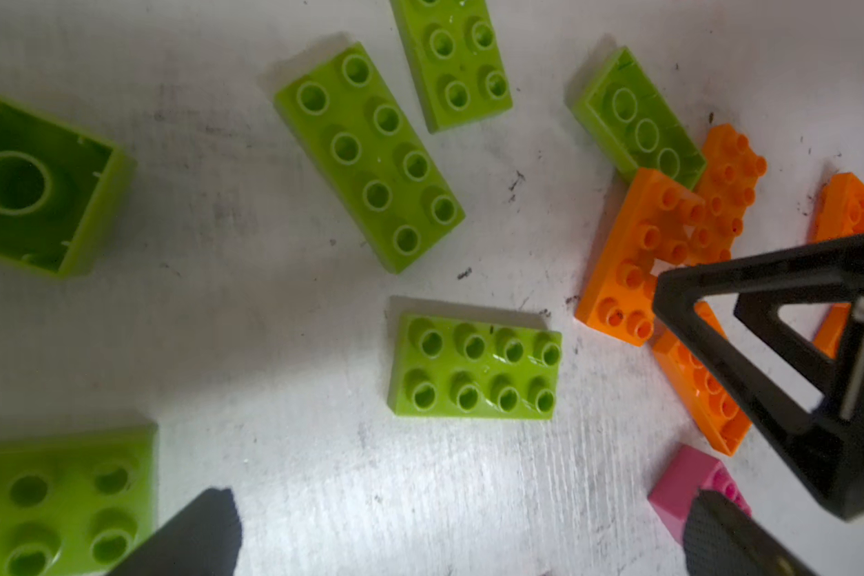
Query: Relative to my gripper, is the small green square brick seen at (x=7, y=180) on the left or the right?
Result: Left.
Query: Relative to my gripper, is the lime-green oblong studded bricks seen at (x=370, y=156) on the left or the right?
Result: Left.
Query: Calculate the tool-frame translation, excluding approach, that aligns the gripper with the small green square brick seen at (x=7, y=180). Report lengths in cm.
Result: 10.1 cm left and 5.5 cm up.
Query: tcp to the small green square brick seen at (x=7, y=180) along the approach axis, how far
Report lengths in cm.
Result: 3.6 cm.
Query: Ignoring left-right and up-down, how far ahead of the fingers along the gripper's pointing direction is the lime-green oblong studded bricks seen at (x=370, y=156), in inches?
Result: 3.1 in.
